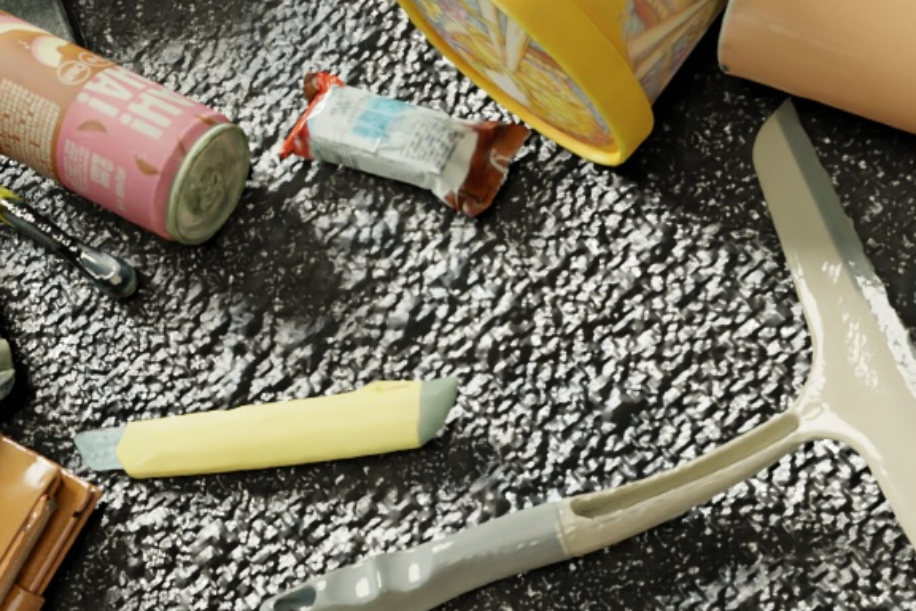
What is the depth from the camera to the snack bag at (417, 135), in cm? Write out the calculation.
Opposite edges: (303, 109), (507, 175)
Actual size parallel to the image plane ≈ 8.7 cm
Size in the image = √((507 - 303)² + (175 - 109)²) = 214 px
Focal length ≈ 1460 px
Distance from the camera = focal length · actual size / size in the image = 1460 · 8.7 / 214 = 59.4 cm
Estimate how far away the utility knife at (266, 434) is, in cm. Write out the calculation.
Opposite edges: (82, 460), (452, 407)
Actual size parallel to the image plane ≈ 15.1 cm
Size in the image = √((452 - 82)² + (460 - 407)²) = 374 px
Distance from the camera = focal length · actual size / size in the image = 1460 · 15.1 / 374 = 58.9 cm
